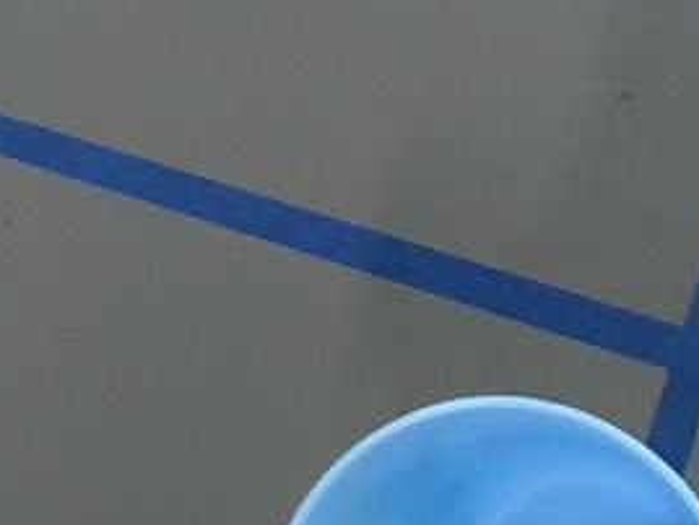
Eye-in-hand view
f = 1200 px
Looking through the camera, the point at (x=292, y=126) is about 29.3 cm away.
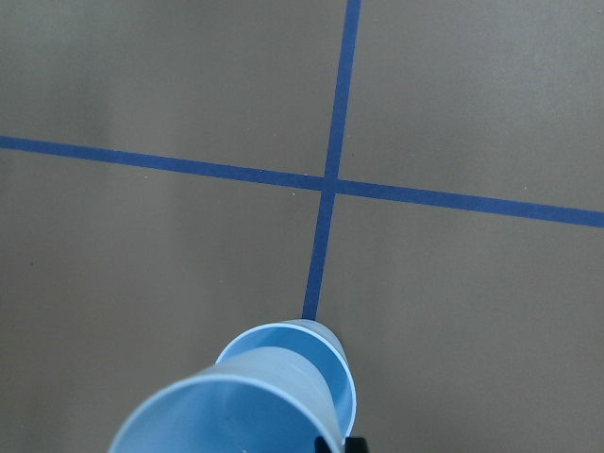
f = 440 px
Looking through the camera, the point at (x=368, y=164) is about 30.5 cm away.
